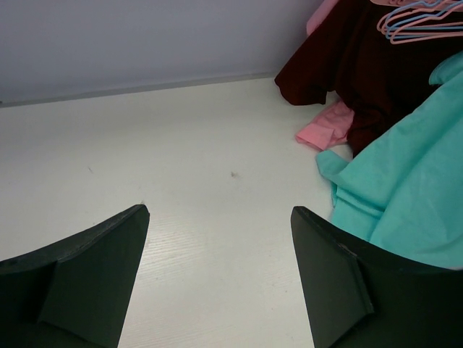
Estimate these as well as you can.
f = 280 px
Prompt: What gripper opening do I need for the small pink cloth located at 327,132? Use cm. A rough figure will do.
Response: about 9cm

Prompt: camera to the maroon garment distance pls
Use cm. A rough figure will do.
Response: about 61cm

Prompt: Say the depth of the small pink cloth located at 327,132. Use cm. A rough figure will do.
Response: about 63cm

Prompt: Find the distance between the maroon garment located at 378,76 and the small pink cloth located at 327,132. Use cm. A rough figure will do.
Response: about 16cm

